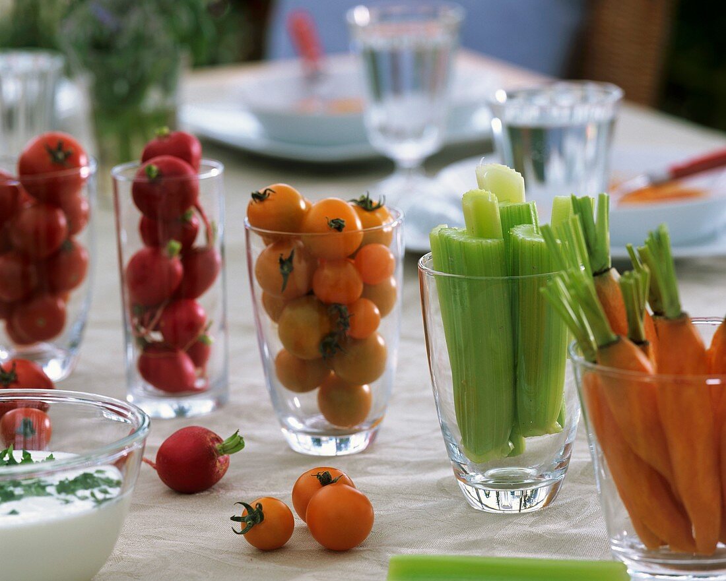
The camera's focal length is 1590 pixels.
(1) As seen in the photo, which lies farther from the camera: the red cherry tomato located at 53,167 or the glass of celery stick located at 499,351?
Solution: The red cherry tomato is the more distant one.
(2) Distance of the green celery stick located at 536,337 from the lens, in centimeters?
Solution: I'd estimate 62.7 cm.
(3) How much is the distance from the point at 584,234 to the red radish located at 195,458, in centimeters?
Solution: Around 19.5 cm.
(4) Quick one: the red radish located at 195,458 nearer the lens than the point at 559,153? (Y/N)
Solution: Y.
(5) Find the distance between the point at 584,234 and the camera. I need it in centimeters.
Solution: That's 59.1 cm.
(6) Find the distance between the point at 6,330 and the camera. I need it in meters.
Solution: Maybe 0.820 m.
